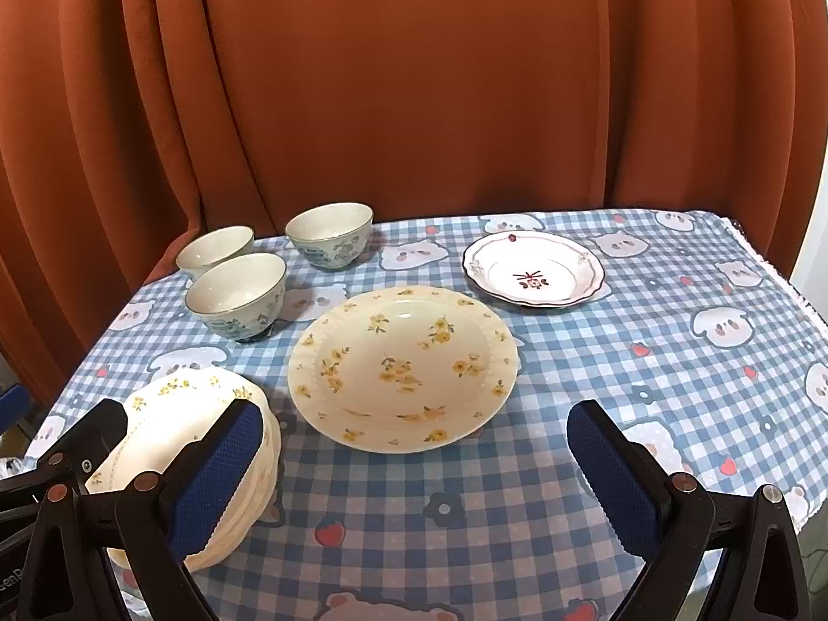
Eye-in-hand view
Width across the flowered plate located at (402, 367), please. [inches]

8.0in

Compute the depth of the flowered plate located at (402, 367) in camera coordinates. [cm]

35.1cm

